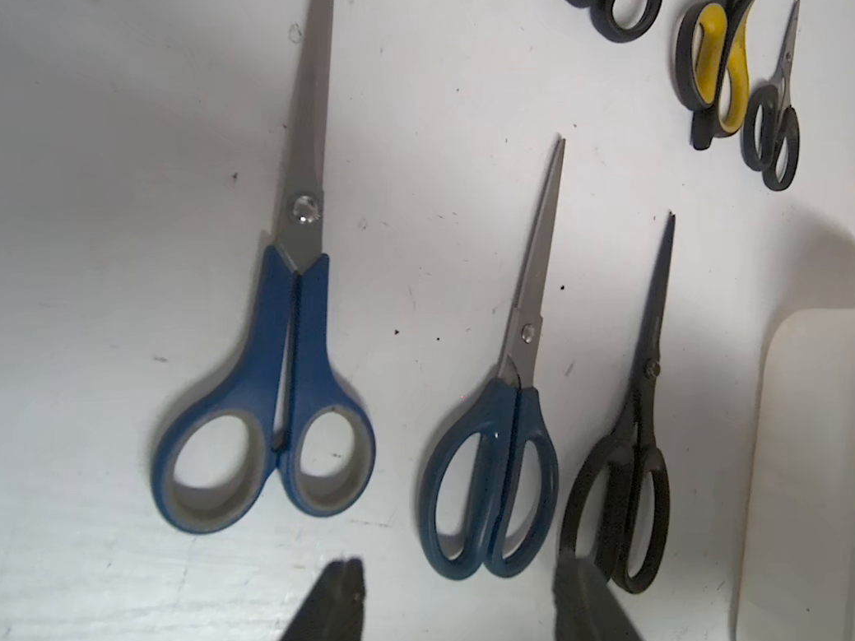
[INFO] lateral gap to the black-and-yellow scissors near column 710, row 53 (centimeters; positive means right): 13.1
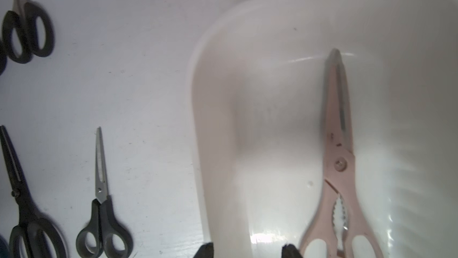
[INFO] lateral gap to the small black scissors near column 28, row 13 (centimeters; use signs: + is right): -22.9
